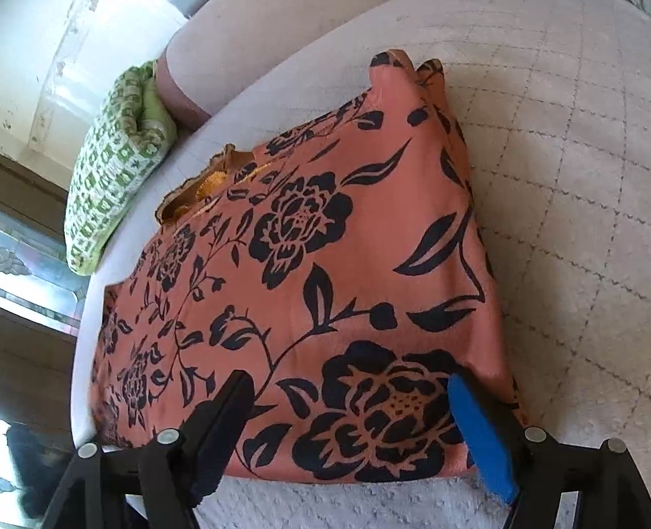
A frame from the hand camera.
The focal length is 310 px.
I want the depth gap: how far behind the surface at (451, 184) is the surface at (483, 109) in cm?
6

How much farther away does the surface at (546, 156) sit than the surface at (560, 353) in cm?
3

Compute the norm of the vector from the surface at (546, 156) to the surface at (483, 109). I need it in cm.
6

Compute the depth of the surface at (378, 290) in camera coordinates. I need it in cm.
12

Has the surface at (273, 370) got more than 6cm of space between it and the camera? Return a boolean.
true

Tell me the distance from the viewpoint to the surface at (289, 446). I need it in cm.
11

